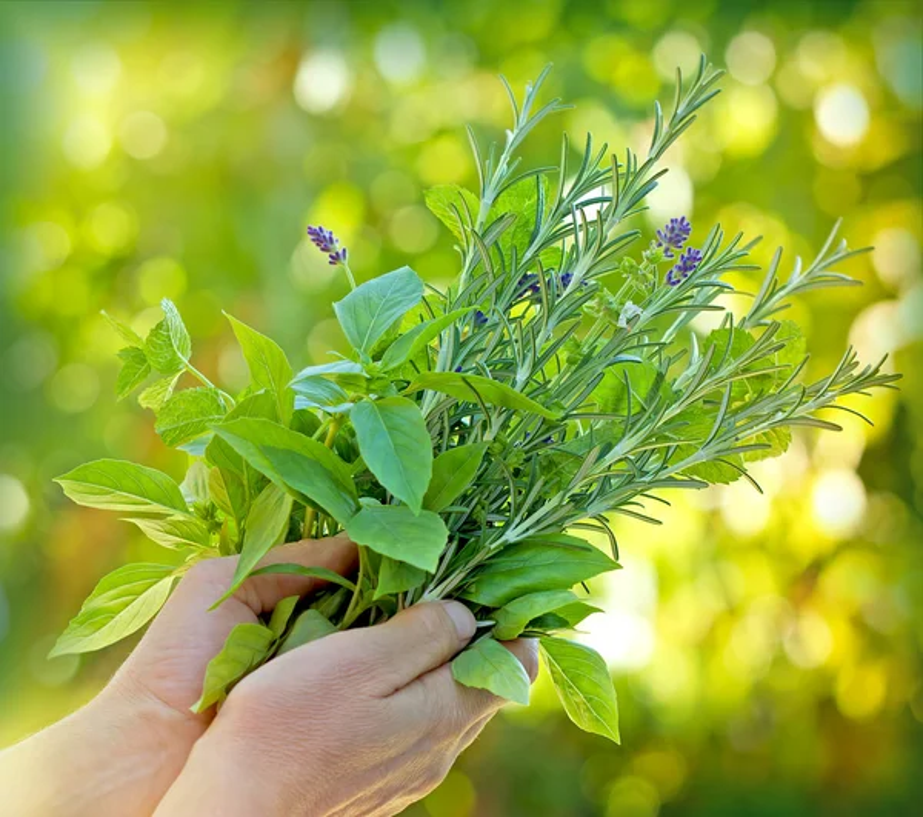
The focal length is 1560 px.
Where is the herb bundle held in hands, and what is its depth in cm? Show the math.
Position in the image: (474, 419)
Endpoints: (56, 646), (849, 253)
Apparent size = √((849 − 56)² + (646 − 253)²) = 885 px
Physical size ≈ 29.1 cm
Depth = focal length × physical size / apparent size = 1560 × 29.1 / 885 = 51.3 cm
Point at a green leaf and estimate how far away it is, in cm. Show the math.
Position in the image: (536, 570)
Endpoints: (465, 588), (603, 553)
Apparent size = √((603 − 465)² + (588 − 553)²) = 142 px
Physical size ≈ 4.6 cm
Depth = focal length × physical size / apparent size = 1560 × 4.6 / 142 = 50.5 cm
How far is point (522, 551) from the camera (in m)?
0.511
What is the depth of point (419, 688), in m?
0.499
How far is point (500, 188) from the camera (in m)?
0.529
